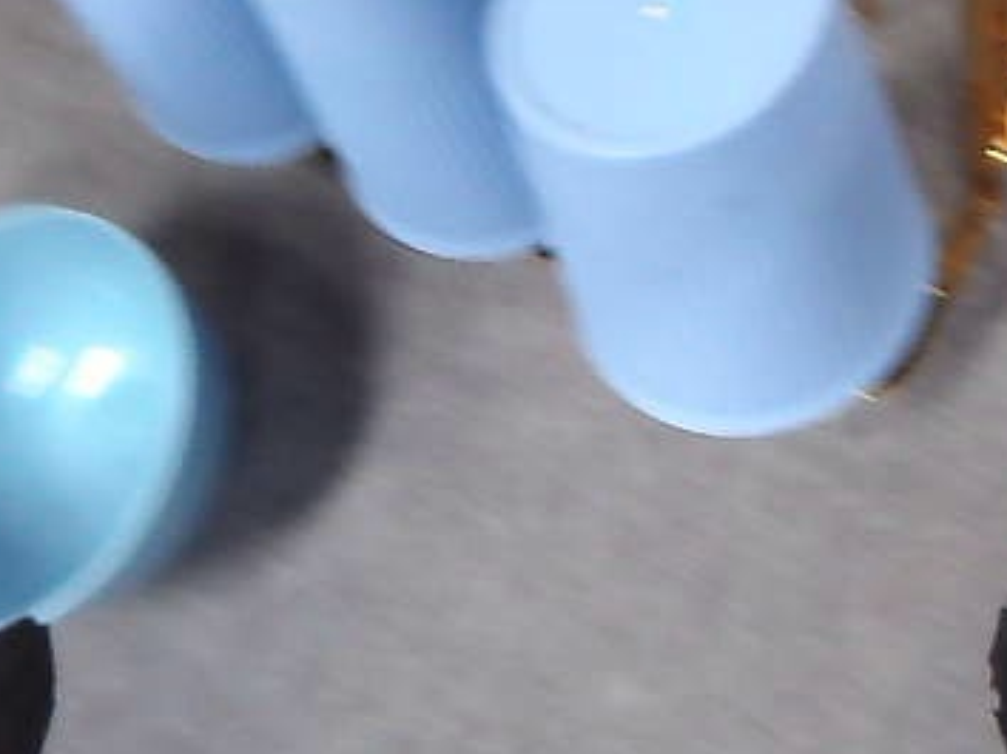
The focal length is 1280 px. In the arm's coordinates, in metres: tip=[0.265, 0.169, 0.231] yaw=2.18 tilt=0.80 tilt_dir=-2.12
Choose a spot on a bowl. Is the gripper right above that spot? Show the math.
Bowl: pixel (24, 416)
Going straight down, the gripper lands at: (850, 749)
Gap right in the image ≈ -0.238 m
Gap up in the image ≈ 0.098 m
Image right, in the arm's axes = (cos(yaw), sin(yaw)) = (cos(2.18), sin(2.18)) = (-0.572, 0.820)
Image up, in the arm's axes = (-sin(yaw), cos(yaw)) = (-0.820, -0.572)
Move = gap right × image right + gap up × image up = -0.238 × (-0.572, 0.820) + 0.098 × (-0.820, -0.572) = (0.056, -0.251) m
Goal = tip + move = (0.265, 0.169) + (0.056, -0.251) = (0.321, -0.082) m
Length of the move = √(0.056² + (-0.251)²) = 0.257 m
Lined up (within 0.02 m)? 0.257 ≥ 0.02, so no
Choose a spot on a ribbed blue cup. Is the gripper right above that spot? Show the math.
Ribbed blue cup: pixel (738, 217)
Going straight down, the gripper lands at: (850, 749)
Gap right in the image ≈ 0.007 m, after correcting for the viewing angle (in raw pixels, the point is left of the landing spot)
Gap up in the image ≈ 0.079 m
Image right, in the arm's axes = (cos(yaw), sin(yaw)) = (cos(2.18), sin(2.18)) = (-0.572, 0.820)
Image up, in the arm's axes = (-sin(yaw), cos(yaw)) = (-0.820, -0.572)
Move = gap right × image right + gap up × image up = 0.007 × (-0.572, 0.820) + 0.079 × (-0.820, -0.572) = (-0.069, -0.039) m
Goal = tip + move = (0.265, 0.169) + (-0.069, -0.039) = (0.196, 0.130) m
Length of the move = √((-0.069)² + (-0.039)²) = 0.079 m
Lined up (within 0.02 m)? 0.079 ≥ 0.02, so no
